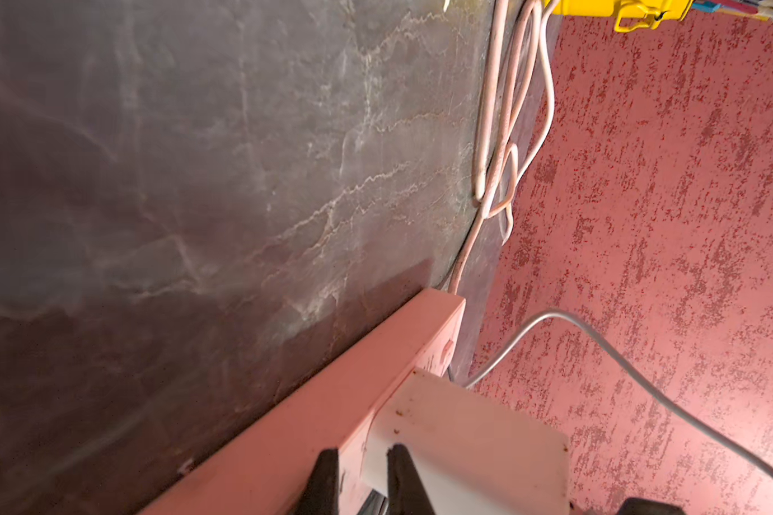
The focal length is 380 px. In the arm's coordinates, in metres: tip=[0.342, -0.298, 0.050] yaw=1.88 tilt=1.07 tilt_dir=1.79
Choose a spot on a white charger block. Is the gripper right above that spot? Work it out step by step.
White charger block: pixel (471, 471)
Spot straight below the gripper: (293, 425)
Gap right in the image ≈ 0.020 m
Gap up in the image ≈ -0.013 m
Image right, in the arm's axes = (cos(yaw), sin(yaw)) = (cos(1.88), sin(1.88)) = (-0.304, 0.953)
Image up, in the arm's axes = (-sin(yaw), cos(yaw)) = (-0.953, -0.304)
Move = gap right * image right + gap up * image up = 0.020 * (-0.304, 0.953) + (-0.013) * (-0.953, -0.304) = (0.006, 0.023) m
Target = tip + move = (0.342, -0.298) + (0.006, 0.023) = (0.348, -0.275) m
Length of the move = sqrt(0.006^2 + 0.023^2) = 0.024 m
Lined up (within 0.02 m)? 0.024 >= 0.02, so no
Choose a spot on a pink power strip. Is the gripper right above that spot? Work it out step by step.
Pink power strip: pixel (295, 413)
Spot straight below the gripper: (293, 425)
Gap right in the image ≈ 0.007 m
Gap up in the image ≈ -0.005 m (as if seen from straight overhead; perspective puts the point's pixel above the landing spot)
Image right, in the arm's axes = (cos(yaw), sin(yaw)) = (cos(1.88), sin(1.88)) = (-0.304, 0.953)
Image up, in the arm's axes = (-sin(yaw), cos(yaw)) = (-0.953, -0.304)
Move = gap right * image right + gap up * image up = 0.007 * (-0.304, 0.953) + (-0.005) * (-0.953, -0.304) = (0.003, 0.008) m
Target = tip + move = (0.342, -0.298) + (0.003, 0.008) = (0.345, -0.290) m
Length of the move = sqrt(0.003^2 + 0.008^2) = 0.009 m
Lined up (within 0.02 m)? 0.009 < 0.02, so yes
